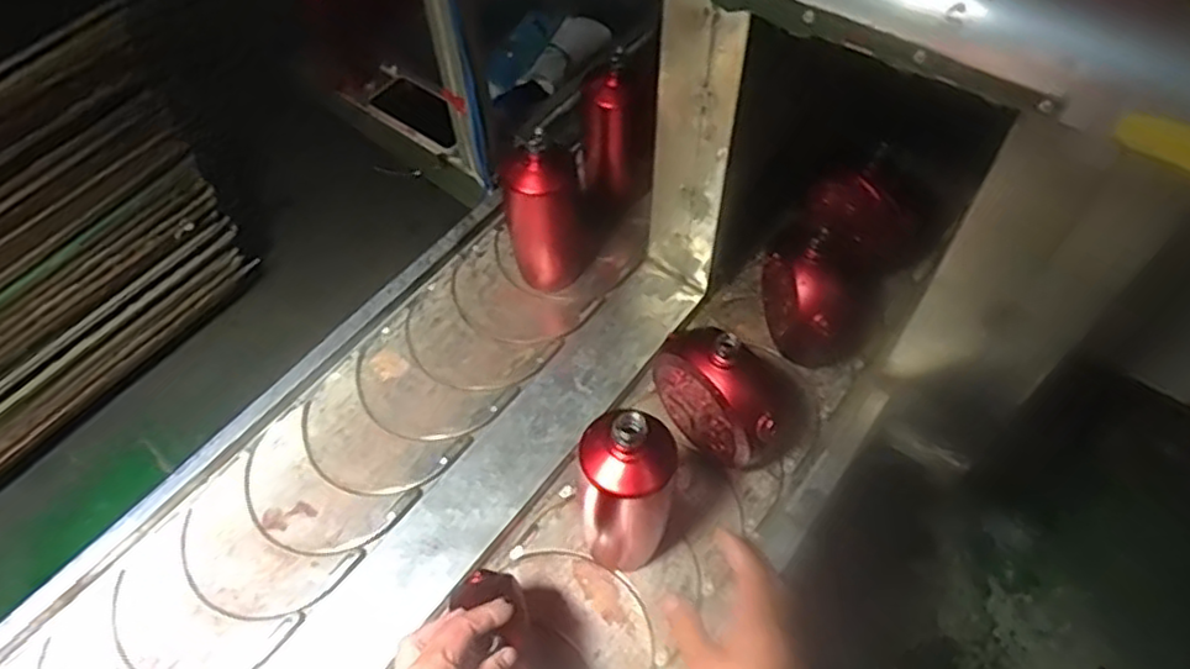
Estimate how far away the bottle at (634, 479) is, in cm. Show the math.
Edges: (628, 408), (628, 571)
Actual size ≈ 14.1 cm
Size in the image = 571 − 408 = 163 px
Focal length ≈ 800 px
Distance = focal length × actual size ÷ size in the image = 800 × 14.1 ÷ 163 = 69.2 cm
